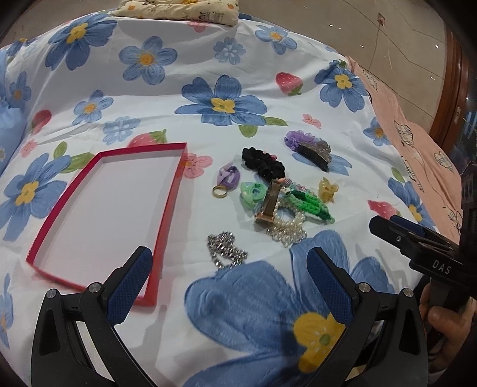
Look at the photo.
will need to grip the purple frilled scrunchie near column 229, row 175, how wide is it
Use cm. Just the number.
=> 3.5
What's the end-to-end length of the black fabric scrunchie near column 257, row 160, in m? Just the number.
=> 0.088
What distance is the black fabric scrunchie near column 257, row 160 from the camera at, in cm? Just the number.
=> 32.3
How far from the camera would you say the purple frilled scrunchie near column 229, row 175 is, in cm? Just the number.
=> 29.8
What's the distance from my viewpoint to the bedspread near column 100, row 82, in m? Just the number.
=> 0.386
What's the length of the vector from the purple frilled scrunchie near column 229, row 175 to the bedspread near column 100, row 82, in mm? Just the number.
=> 525
